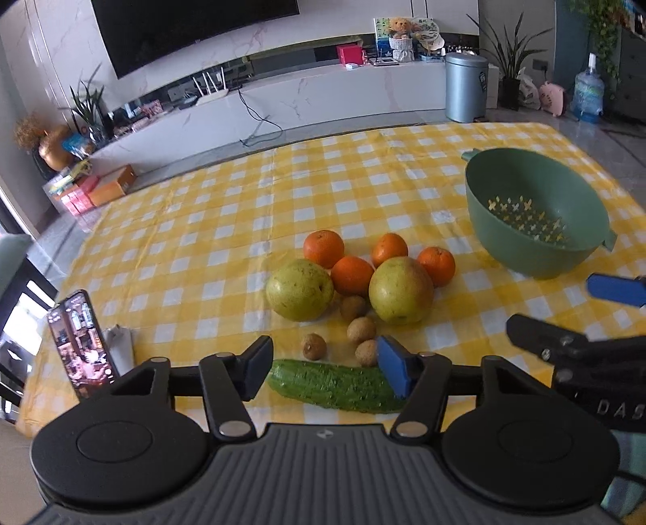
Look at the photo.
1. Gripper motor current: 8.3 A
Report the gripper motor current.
8.3 A
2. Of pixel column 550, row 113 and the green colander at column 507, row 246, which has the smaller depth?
The green colander at column 507, row 246
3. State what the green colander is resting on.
The green colander is resting on a table covered with a yellow and white checked cloth.
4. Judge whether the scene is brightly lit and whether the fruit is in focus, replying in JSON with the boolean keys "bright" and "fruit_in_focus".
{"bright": true, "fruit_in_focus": true}
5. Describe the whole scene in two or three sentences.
A table with a checked cloth holds a group of fruit, a cucumber, a colander and a phone, with black robot grippers reaching in from the near side and the right. Behind it is a living area with a wall-mounted screen above a long white ledge, potted plants, a bin and a large water bottle.
